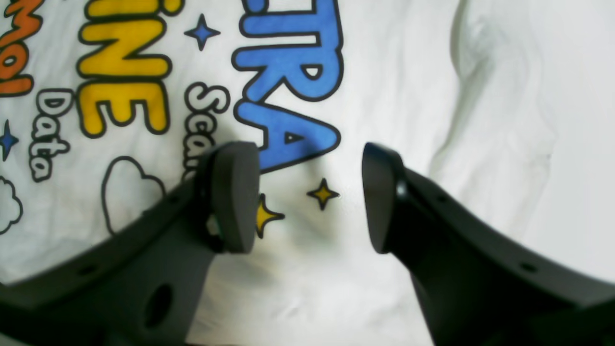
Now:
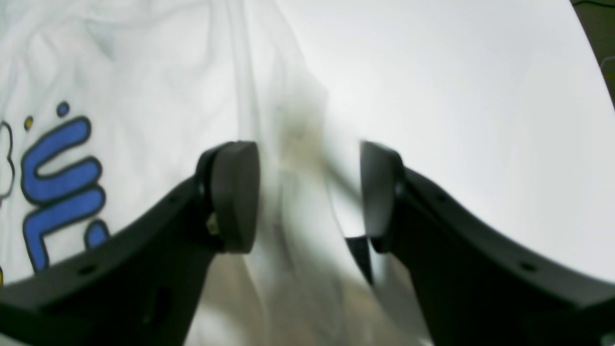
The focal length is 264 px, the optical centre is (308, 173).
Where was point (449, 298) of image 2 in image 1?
on the gripper
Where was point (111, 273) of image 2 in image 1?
on the gripper
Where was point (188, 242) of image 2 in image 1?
on the gripper
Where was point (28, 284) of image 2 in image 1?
on the gripper
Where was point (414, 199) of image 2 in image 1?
on the gripper
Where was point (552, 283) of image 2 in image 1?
on the gripper
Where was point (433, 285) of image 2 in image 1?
on the gripper
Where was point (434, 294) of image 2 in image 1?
on the gripper
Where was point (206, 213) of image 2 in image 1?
on the gripper
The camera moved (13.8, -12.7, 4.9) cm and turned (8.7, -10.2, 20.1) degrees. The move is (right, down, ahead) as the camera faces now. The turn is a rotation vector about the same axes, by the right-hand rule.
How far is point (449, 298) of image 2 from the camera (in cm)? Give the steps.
Match in image 1: it moves with the camera, so can't triangulate
Depth ≈ 6.7 cm
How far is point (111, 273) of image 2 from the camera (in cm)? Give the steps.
Match in image 1: it moves with the camera, so can't triangulate
Depth ≈ 5.4 cm
